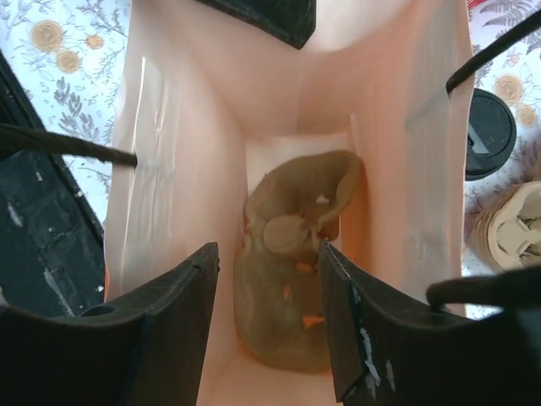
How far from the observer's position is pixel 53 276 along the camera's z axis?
0.377 meters

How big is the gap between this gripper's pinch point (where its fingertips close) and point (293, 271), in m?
0.149

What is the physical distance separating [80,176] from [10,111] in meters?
0.113

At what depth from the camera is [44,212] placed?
15.07 inches

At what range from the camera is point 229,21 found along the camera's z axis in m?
0.164

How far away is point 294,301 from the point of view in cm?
28.7

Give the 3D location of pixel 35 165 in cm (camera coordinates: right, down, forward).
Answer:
(-27.6, -4.9, 38.6)

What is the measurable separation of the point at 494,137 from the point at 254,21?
279 millimetres

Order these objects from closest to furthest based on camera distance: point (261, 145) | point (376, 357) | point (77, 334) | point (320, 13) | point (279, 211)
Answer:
point (77, 334), point (376, 357), point (320, 13), point (279, 211), point (261, 145)

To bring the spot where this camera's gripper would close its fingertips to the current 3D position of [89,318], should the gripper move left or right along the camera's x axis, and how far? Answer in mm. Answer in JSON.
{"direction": "left", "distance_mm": 34}

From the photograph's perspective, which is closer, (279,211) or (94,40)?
(279,211)

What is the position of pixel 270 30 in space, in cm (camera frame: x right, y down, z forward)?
(0.0, -7.4, 14.0)

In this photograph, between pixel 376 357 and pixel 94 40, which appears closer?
pixel 376 357

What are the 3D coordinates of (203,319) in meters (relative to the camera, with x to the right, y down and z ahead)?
(-0.023, 0.039, 0.114)

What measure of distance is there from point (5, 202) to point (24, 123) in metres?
0.094

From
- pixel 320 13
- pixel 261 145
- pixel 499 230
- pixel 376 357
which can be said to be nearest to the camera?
pixel 376 357

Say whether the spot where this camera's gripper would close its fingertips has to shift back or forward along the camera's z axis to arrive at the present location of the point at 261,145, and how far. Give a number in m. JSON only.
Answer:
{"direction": "forward", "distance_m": 0.177}

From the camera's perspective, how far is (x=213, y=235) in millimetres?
252

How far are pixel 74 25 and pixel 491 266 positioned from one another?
0.554 meters

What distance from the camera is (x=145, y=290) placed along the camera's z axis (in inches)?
3.53

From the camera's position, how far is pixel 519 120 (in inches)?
16.49

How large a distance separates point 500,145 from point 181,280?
330mm

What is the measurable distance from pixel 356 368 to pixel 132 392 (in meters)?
0.051

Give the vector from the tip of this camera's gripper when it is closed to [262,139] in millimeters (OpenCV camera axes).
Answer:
(-7, -85, 175)

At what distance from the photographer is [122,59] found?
39.7 centimetres

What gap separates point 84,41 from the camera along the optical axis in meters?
0.396
